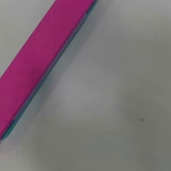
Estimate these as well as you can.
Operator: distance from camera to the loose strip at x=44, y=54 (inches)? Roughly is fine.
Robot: roughly 7 in
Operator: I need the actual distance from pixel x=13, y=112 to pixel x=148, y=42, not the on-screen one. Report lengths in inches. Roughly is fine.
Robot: roughly 4 in
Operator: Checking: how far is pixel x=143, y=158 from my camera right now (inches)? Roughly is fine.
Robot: roughly 7 in
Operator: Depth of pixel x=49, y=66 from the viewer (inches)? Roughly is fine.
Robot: roughly 7 in
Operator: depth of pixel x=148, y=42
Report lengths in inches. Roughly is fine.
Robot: roughly 8 in
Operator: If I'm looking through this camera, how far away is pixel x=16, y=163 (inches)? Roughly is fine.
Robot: roughly 7 in
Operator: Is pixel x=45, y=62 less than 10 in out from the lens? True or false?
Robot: true
